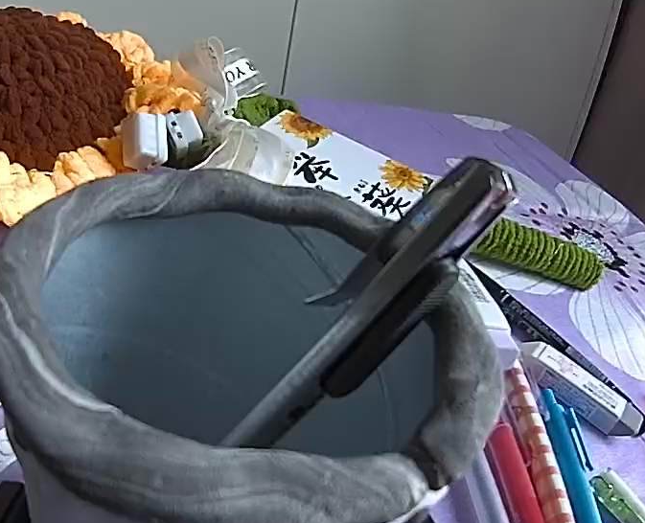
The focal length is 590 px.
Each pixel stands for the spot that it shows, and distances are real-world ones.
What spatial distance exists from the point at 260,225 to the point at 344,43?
633mm

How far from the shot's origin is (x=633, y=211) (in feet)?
2.892

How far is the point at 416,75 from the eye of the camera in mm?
743

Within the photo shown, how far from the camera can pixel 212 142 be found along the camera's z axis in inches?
10.24

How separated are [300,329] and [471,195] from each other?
0.138ft

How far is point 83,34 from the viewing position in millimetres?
273

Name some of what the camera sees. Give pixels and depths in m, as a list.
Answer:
- grey fabric pen pot (227, 483): 0.052 m

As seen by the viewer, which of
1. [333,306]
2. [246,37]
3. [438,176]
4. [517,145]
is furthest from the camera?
[246,37]

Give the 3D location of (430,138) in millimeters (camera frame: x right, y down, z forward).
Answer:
(88, -99, 461)

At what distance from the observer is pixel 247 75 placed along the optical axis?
0.319m

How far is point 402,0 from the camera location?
67.3cm

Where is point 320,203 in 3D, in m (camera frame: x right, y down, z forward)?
(0.000, -0.010, 0.103)

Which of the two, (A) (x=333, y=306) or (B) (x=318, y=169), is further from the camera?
(B) (x=318, y=169)

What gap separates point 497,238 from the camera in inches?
11.71

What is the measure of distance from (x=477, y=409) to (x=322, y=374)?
2.6 centimetres

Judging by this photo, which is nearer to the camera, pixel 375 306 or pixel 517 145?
pixel 375 306

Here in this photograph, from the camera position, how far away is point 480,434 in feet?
0.222

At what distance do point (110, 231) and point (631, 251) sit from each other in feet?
1.285
